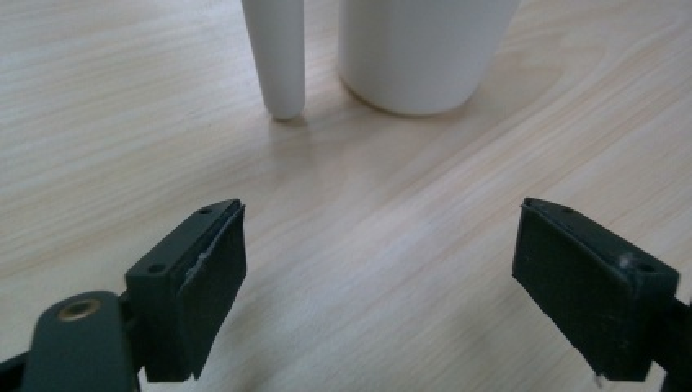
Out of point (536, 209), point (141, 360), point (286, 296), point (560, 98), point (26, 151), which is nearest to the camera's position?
point (141, 360)

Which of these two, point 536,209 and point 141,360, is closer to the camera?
point 141,360

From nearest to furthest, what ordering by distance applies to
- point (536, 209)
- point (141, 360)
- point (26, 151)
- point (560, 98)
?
point (141, 360) → point (536, 209) → point (26, 151) → point (560, 98)

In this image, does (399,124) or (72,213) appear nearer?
(72,213)

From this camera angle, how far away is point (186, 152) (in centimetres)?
14.5

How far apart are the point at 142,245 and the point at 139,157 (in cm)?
4.0

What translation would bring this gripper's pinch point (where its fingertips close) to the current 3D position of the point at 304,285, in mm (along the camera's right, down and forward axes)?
(-24, 23, 7)

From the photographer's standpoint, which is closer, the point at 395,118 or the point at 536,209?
the point at 536,209

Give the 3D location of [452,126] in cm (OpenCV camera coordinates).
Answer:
(5.0, -3.3, 16.5)

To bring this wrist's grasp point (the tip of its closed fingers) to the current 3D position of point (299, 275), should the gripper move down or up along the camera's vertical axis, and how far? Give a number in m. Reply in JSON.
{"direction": "down", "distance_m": 0.020}

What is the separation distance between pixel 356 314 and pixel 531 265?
0.184 ft

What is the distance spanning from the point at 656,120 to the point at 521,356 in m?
0.15

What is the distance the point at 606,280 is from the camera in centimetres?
6.6

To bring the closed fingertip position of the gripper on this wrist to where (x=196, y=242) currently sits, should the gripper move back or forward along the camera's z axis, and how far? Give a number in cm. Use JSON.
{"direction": "back", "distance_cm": 4.1}

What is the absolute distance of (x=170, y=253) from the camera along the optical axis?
0.223 ft

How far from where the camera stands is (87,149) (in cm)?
14.2

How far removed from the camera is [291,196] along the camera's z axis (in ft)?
0.45

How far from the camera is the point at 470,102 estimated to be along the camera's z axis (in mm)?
175

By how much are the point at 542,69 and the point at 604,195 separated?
0.266ft

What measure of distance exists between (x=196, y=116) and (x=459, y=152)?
0.12 metres

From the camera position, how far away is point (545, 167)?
0.516 feet

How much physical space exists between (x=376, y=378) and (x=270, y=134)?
0.10 m

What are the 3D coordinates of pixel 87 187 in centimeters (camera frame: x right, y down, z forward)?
(-9.8, -0.4, 13.3)

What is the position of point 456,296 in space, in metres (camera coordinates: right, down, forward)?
(0.038, 0.035, 0.123)

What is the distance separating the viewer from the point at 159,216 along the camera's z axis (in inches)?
5.09

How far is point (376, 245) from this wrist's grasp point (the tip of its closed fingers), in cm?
2.0

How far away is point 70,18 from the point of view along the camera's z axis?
0.18 meters
